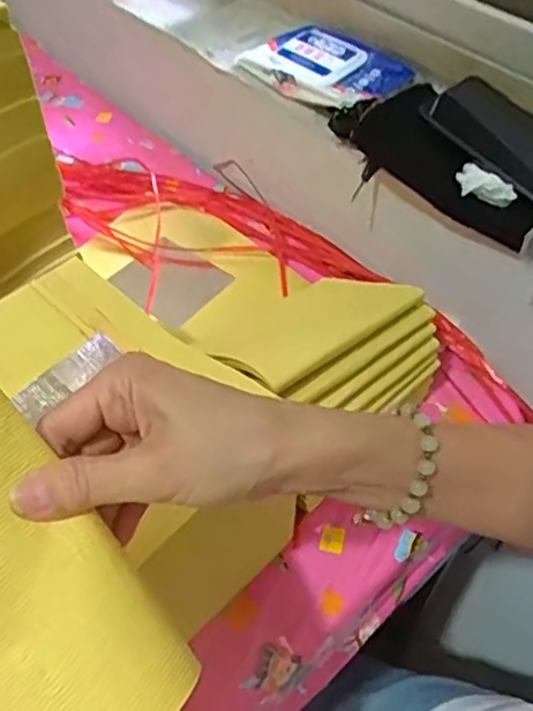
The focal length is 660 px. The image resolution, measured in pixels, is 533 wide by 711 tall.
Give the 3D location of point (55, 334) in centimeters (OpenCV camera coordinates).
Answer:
(-14.8, -1.5, 46.7)

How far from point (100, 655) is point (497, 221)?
41.8 centimetres

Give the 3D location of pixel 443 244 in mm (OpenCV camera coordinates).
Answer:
(148, -93, 556)

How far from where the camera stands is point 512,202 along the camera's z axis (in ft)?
1.67

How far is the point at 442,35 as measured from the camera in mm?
589

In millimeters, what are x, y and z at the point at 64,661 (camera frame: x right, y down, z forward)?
(-78, 118, 256)

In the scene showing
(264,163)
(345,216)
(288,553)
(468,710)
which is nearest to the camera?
(288,553)

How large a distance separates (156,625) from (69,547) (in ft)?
0.16

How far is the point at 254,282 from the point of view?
2.254 ft

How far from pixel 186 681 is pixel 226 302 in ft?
1.51

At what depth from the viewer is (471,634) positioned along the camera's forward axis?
0.85 meters

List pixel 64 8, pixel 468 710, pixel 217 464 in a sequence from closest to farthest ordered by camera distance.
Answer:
1. pixel 217 464
2. pixel 468 710
3. pixel 64 8

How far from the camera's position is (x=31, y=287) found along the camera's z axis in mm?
483

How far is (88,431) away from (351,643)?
0.33 meters

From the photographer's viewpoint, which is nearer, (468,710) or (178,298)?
(468,710)

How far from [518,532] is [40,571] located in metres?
0.23

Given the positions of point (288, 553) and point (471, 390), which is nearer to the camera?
point (288, 553)

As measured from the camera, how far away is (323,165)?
2.140 feet

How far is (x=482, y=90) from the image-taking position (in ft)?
1.92

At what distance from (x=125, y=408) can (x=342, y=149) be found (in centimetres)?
41.4

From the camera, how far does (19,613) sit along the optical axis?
0.26 metres

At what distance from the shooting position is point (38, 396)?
44.1 cm
